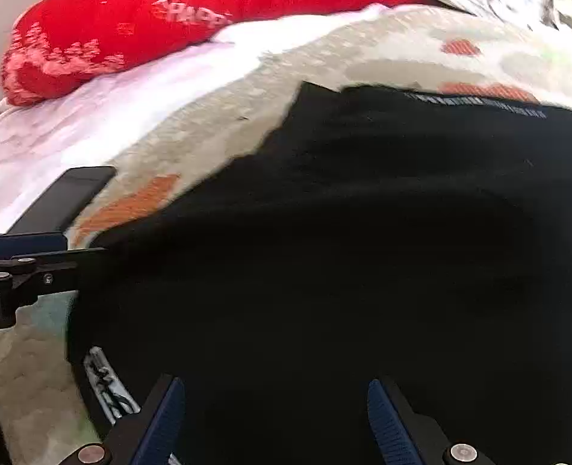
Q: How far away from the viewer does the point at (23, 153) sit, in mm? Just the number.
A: 472
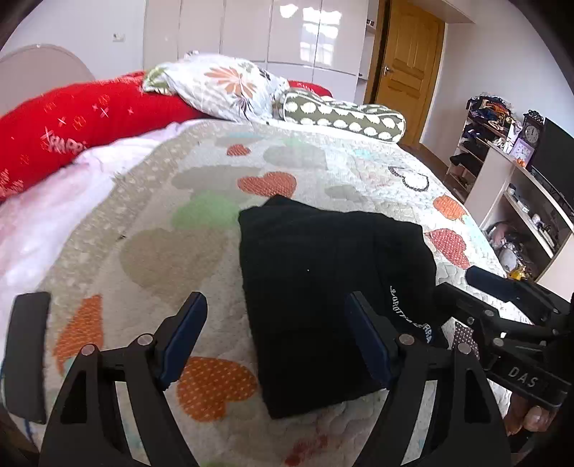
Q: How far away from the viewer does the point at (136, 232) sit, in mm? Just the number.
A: 233
